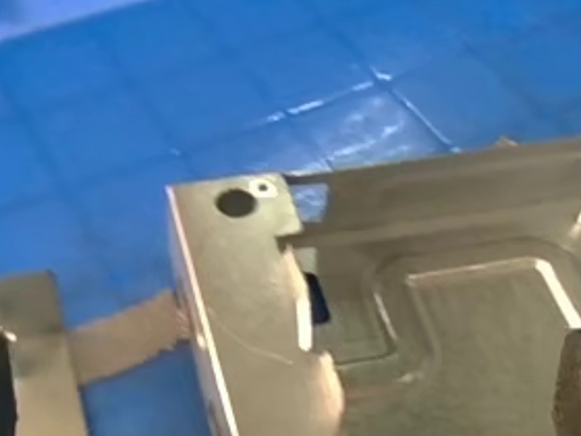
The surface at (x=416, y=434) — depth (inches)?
9.8 inches
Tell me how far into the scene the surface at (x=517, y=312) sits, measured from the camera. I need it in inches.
11.1 inches
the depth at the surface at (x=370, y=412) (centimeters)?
25.1 centimeters
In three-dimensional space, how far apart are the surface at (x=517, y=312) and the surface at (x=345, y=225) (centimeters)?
6.0 centimeters
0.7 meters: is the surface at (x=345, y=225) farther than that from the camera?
No
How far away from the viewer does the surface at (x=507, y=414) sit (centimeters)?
25.7 centimeters
